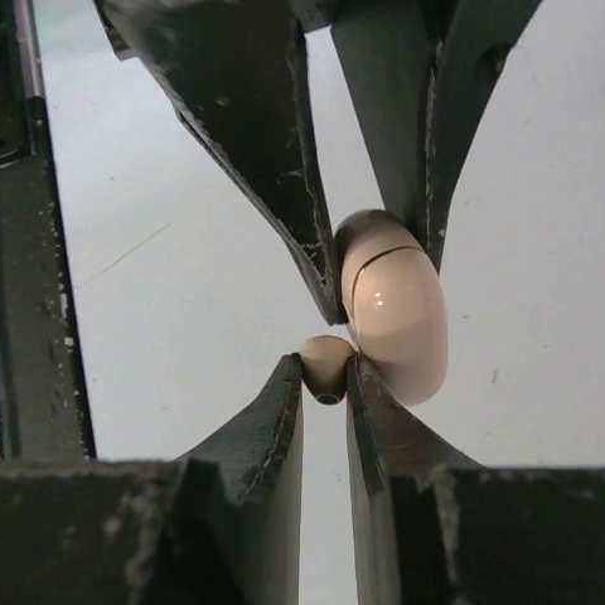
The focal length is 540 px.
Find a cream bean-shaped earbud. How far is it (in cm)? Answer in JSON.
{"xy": [390, 280], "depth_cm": 13.0}
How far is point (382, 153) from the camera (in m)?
0.14
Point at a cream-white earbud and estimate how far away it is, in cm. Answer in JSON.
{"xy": [327, 352], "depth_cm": 14.2}
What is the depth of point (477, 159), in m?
0.31
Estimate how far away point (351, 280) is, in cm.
13.6
